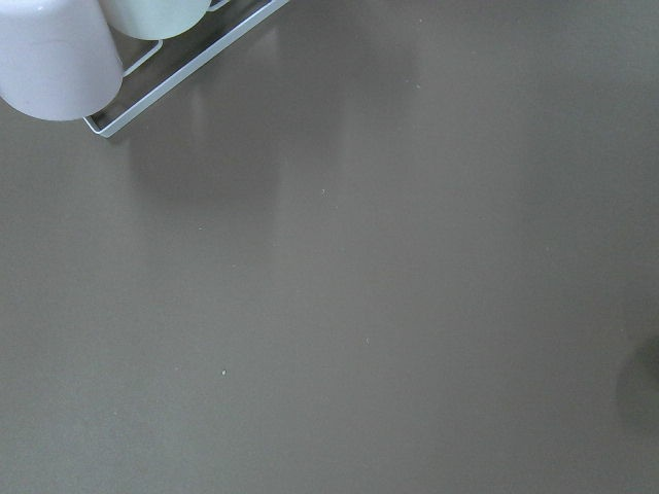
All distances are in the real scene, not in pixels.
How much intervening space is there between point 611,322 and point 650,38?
22.6cm

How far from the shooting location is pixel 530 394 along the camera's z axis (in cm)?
37.8

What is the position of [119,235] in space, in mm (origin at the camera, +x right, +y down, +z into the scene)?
(-170, -12, 387)

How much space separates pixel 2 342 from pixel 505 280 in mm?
409

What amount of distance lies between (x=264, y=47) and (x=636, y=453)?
1.436ft

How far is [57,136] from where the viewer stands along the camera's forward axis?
388 mm

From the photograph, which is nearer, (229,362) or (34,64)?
(34,64)

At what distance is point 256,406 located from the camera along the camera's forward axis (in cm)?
38.4

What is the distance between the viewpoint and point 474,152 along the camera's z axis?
1.243 ft

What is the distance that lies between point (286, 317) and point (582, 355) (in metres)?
0.235

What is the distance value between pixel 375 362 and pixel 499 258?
128 millimetres

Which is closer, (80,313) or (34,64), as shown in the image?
(34,64)

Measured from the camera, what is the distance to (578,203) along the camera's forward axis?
37.7 cm

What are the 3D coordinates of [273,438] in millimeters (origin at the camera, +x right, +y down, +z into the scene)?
(-45, 152, 384)

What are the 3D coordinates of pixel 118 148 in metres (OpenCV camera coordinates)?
(-0.170, -0.082, 0.387)

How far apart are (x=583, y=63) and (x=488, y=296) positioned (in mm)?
199

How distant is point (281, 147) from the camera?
1.256ft

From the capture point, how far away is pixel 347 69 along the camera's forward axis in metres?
0.381

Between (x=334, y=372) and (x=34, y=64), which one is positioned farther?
(x=334, y=372)

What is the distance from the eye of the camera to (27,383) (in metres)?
0.389

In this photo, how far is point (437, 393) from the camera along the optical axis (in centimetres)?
38.0
